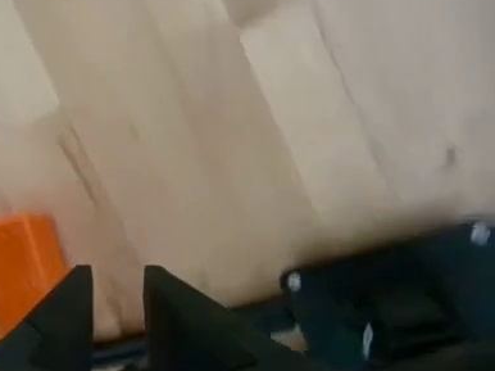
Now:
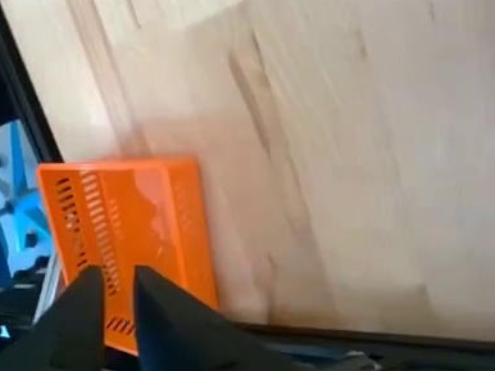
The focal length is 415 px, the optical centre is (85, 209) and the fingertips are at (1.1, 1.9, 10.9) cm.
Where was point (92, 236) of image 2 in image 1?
out of view
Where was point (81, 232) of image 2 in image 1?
out of view
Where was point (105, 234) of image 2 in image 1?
out of view
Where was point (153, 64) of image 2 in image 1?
[9, 150]
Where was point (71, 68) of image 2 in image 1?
out of view
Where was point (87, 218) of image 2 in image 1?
out of view
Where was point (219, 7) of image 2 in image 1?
[47, 109]
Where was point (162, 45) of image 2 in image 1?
[14, 137]
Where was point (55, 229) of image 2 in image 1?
out of view
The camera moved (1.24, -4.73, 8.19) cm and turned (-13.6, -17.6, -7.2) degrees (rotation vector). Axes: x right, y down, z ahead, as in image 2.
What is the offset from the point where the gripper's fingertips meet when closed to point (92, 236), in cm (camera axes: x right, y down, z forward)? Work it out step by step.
Match in image 1: out of view, so can't triangulate
Depth ~ 35.3 cm
Right of the camera = (x - centre x) * depth / focal length = (92 - 85) * 35.3 / 415 = 0.6 cm
Down from the camera = (y - centre y) * depth / focal length = (236 - 209) * 35.3 / 415 = 2.3 cm
From the fingertips = (right, down, depth) - fingertips = (0.6, 2.3, 35.3) - (1.1, 1.9, 10.9) = (-0.5, 0.4, 24.4) cm
Between the fingers? no
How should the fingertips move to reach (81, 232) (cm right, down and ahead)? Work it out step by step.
Match in image 1: out of view, so can't triangulate
Depth ~ 34.7 cm
Right of the camera = (x - centre x) * depth / focal length = (81 - 85) * 34.7 / 415 = -0.3 cm
Down from the camera = (y - centre y) * depth / focal length = (232 - 209) * 34.7 / 415 = 1.9 cm
From the fingertips = (right, down, depth) - fingertips = (-0.3, 1.9, 34.7) - (1.1, 1.9, 10.9) = (-1.4, 0.0, 23.8) cm
Between the fingers? no
